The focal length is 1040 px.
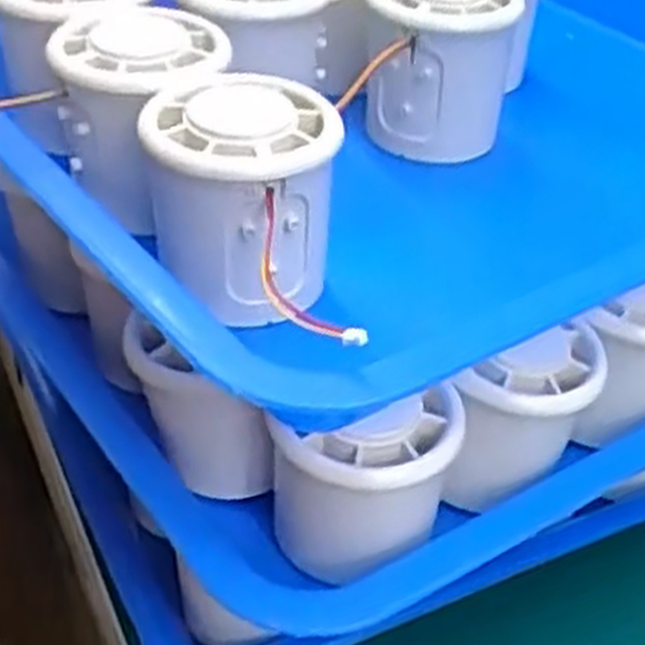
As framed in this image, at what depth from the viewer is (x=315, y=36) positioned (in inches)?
15.67

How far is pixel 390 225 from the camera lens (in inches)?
18.85

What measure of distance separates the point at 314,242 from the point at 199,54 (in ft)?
0.248

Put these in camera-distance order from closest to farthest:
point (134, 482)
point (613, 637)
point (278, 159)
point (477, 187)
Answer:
1. point (278, 159)
2. point (134, 482)
3. point (613, 637)
4. point (477, 187)

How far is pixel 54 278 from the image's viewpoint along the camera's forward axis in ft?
1.328

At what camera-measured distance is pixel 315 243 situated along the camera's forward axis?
31.6 cm

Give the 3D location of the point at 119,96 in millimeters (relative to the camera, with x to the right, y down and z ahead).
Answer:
(-61, -68, 324)

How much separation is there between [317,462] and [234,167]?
0.084 metres

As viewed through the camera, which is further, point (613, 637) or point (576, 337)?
point (613, 637)

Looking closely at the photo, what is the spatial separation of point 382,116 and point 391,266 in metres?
0.100

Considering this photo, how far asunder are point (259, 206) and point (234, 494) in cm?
10.5

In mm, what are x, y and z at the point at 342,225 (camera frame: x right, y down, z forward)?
(9, -43, 472)

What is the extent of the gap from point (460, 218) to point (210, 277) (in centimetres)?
21.3

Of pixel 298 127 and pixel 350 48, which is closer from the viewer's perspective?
pixel 298 127

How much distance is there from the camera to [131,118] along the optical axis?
32.2 cm

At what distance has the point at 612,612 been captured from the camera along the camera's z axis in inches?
15.04

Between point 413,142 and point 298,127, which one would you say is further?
point 413,142

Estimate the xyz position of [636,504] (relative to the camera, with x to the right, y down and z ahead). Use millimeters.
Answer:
(123, 71, 400)

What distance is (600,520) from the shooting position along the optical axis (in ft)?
1.292

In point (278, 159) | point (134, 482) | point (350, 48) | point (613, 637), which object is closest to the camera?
point (278, 159)

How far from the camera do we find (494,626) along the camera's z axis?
1.209 feet

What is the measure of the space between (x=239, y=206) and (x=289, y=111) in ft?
0.123

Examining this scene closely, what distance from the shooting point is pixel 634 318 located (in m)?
0.345
